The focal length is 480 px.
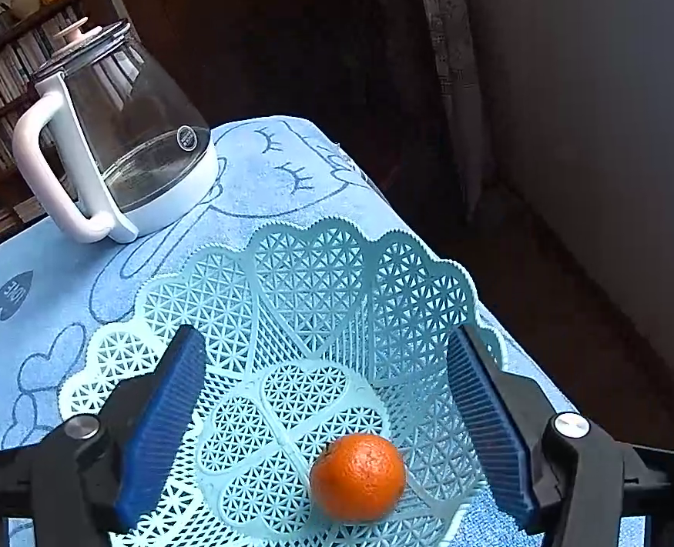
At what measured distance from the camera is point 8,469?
0.215ft

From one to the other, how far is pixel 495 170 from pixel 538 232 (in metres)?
0.228

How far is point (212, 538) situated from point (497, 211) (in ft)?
3.996

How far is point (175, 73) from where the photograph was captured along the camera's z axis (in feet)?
5.864

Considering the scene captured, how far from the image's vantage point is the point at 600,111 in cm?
67.5

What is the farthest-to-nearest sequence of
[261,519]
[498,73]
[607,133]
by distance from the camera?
[498,73]
[607,133]
[261,519]

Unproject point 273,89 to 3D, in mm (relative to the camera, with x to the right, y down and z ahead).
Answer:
(-274, -785, 1910)

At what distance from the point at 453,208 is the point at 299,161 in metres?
0.951

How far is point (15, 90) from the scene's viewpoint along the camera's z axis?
1.522 metres

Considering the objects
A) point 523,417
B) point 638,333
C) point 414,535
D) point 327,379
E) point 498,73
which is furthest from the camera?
point 498,73

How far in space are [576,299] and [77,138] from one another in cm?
102.5

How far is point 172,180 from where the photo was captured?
415 millimetres

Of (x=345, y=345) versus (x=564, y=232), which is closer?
(x=345, y=345)

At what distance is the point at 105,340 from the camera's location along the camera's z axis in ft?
0.802

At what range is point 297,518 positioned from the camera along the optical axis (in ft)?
0.641

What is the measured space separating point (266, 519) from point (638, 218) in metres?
0.753

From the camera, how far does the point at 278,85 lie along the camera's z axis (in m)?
1.901

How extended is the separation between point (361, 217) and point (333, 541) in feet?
0.758

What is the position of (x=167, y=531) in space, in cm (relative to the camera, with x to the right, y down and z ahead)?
(-7.7, 12.4, 19.0)

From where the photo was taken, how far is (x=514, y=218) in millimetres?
1231

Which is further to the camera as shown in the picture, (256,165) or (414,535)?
(256,165)

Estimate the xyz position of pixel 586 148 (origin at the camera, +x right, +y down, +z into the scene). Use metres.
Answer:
(0.465, -0.219, 0.768)

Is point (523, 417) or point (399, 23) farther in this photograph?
point (399, 23)
